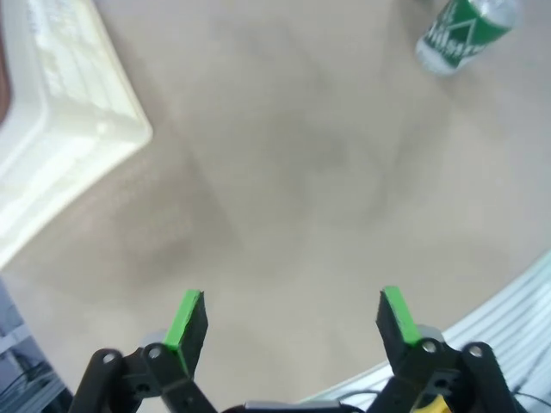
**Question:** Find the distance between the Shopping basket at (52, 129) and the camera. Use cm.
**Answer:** 16.6 cm

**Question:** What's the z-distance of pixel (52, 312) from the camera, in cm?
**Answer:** 35.8 cm

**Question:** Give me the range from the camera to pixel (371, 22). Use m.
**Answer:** 0.282 m

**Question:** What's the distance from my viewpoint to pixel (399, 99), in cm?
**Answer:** 29.1 cm

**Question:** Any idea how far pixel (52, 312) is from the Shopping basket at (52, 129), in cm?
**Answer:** 33.1 cm

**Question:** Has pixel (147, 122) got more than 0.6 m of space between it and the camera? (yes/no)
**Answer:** No

